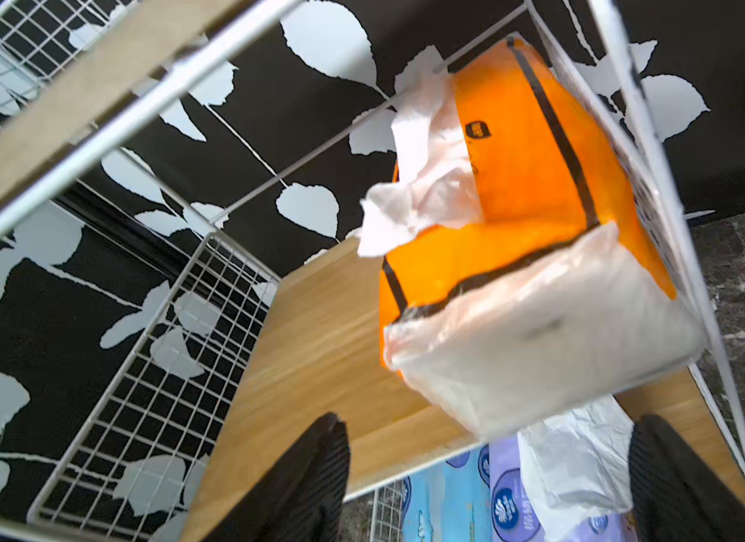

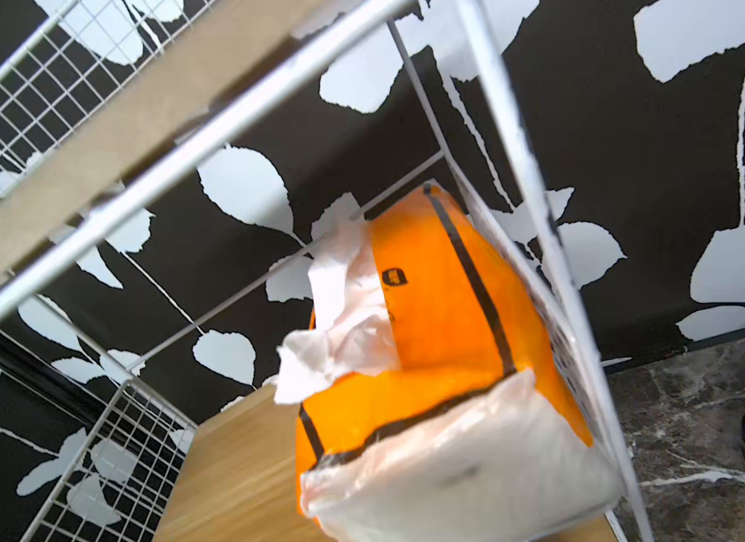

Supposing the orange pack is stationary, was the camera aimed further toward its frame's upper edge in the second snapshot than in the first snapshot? yes
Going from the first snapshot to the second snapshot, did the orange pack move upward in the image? no
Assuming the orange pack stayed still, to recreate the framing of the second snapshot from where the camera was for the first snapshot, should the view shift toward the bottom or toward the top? toward the top
